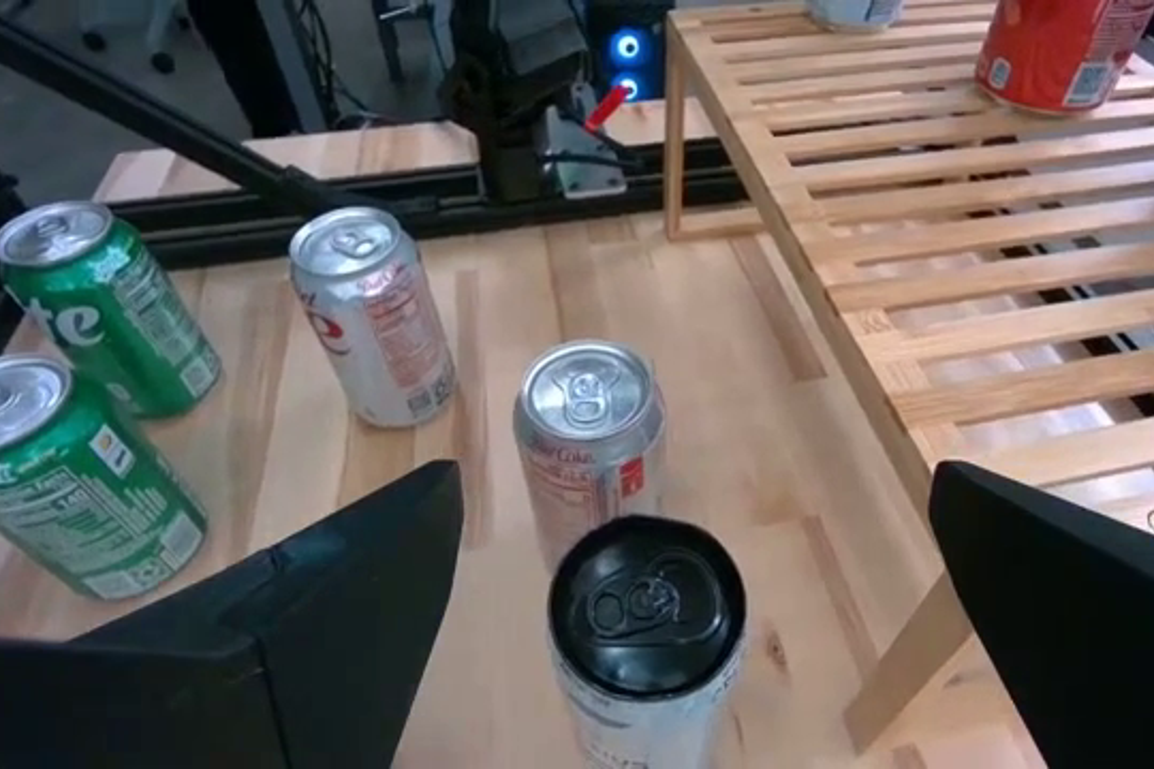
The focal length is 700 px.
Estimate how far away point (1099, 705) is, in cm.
7.4
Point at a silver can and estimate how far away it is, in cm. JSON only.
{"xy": [362, 287], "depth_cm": 34.4}
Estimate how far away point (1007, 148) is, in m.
0.33
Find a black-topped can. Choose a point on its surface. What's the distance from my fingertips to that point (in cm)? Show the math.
Where the fingertips would meet: pixel (719, 498), depth ~ 10.9 cm
Black-topped can: pixel (646, 588), depth ~ 19.2 cm
Forward = object depth - fingertip depth = 19.2 - 10.9 = 8.3 cm
Right of the fingertips ~ -1.2 cm
Down from the fingertips ~ 3.9 cm
Distance = sqrt(forward**2 + right**2 + down**2) = sqrt(8.3**2 + (-1.2)**2 + 3.9**2) = 9.2 cm
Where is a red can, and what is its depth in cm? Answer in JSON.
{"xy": [1061, 41], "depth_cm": 32.2}
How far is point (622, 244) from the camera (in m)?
0.55
